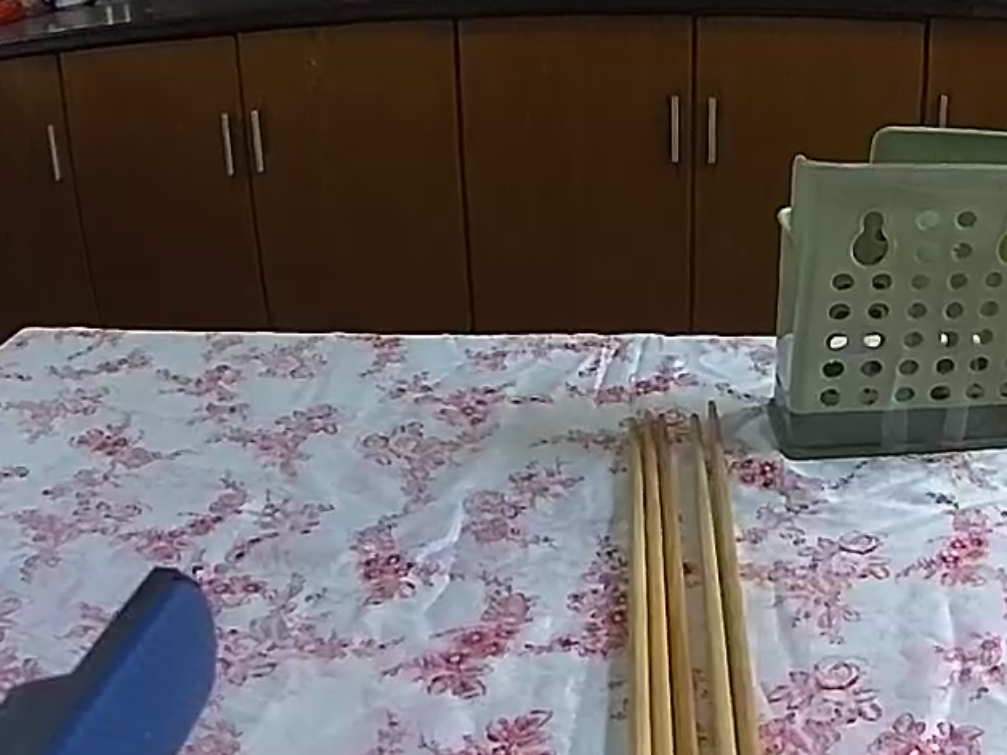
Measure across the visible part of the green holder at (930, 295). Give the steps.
Physical size ≈ 16.0 cm
Opposite edges: (920, 453), (934, 126)
Size in pixels = √((934 - 920)² + (453 - 126)²) = 327 px
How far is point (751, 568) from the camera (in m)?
0.383
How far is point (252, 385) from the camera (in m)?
0.527
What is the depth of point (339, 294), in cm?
170.9
